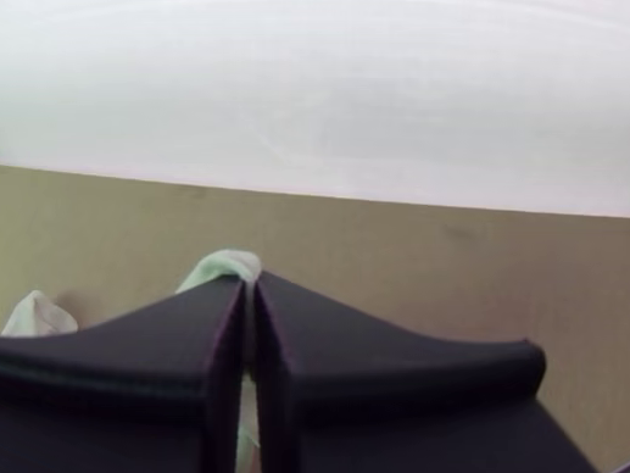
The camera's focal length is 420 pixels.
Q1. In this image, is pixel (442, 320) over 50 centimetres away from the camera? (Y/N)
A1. N

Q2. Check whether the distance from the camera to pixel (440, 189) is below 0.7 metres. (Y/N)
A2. Y

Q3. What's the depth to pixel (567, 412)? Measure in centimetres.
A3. 28.8 centimetres

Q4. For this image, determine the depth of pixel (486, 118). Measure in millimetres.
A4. 403 millimetres

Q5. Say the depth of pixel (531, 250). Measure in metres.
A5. 0.404 metres

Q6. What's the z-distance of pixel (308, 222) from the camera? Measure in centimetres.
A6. 44.0 centimetres

